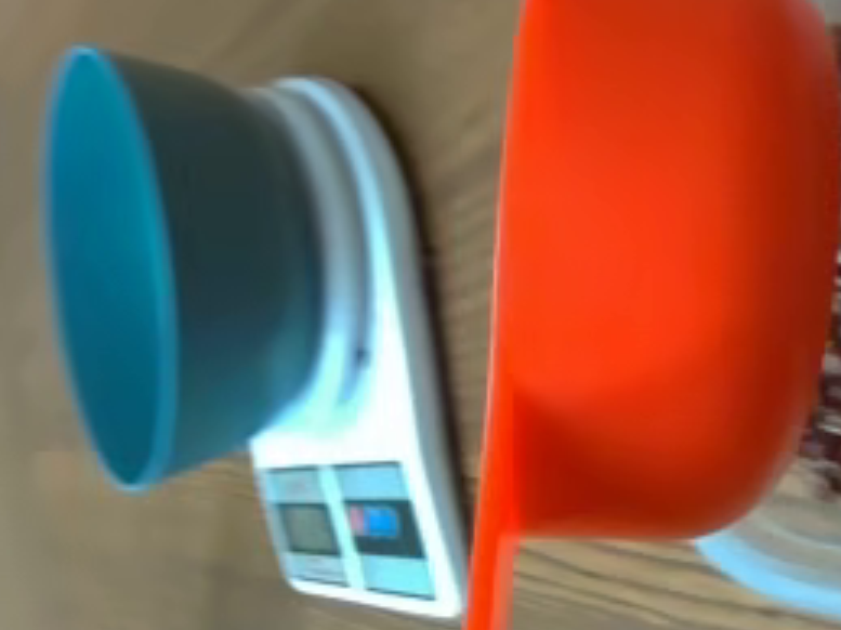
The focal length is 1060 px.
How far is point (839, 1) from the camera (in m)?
0.181
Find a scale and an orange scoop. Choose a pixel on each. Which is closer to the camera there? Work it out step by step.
Scale: pixel (352, 456), depth ≈ 42.6 cm
Orange scoop: pixel (677, 163), depth ≈ 9.2 cm
Comparison: 9.2 < 42.6
Closer to the camera: orange scoop
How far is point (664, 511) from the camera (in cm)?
10.0
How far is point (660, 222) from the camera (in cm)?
9.2
